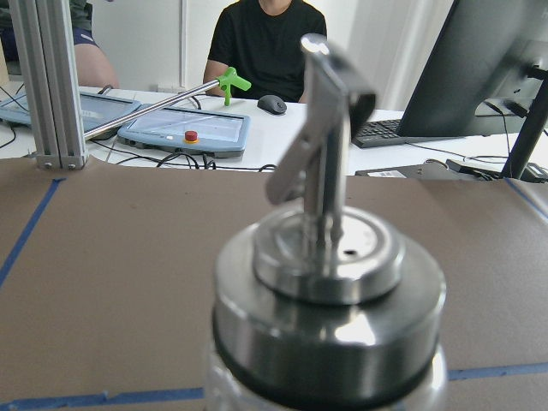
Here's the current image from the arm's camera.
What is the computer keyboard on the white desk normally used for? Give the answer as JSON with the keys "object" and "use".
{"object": "keyboard", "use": "typing text and commands into a computer"}

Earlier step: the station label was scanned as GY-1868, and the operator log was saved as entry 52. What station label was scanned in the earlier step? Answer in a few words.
Station label GY-1868

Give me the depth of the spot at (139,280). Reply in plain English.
The depth of the spot at (139,280) is 44.0 cm.

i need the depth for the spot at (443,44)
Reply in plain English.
The spot at (443,44) is at a depth of 71.1 cm.

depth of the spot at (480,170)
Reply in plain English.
The depth of the spot at (480,170) is 94.0 cm.

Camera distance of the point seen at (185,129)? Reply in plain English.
As far as I can tell, the point seen at (185,129) is 97.8 cm from the camera.

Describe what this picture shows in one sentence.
A shiny metal object with a lever-like top stands close to the camera on a brown surface marked with blue tape, with a white desk, computer equipment and a person in a black shirt behind it.

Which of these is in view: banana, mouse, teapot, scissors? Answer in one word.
Mouse

